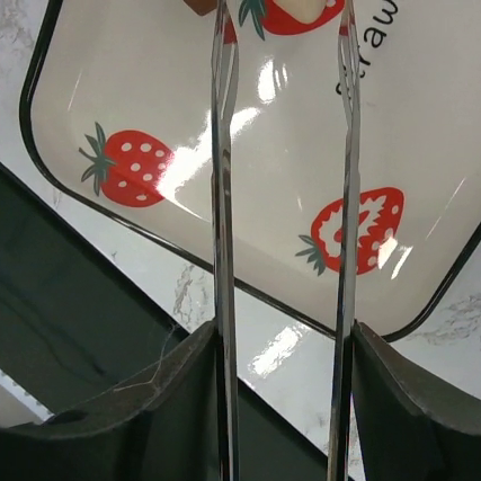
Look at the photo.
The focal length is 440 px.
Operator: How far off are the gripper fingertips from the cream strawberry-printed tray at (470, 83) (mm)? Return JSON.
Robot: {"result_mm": 175}
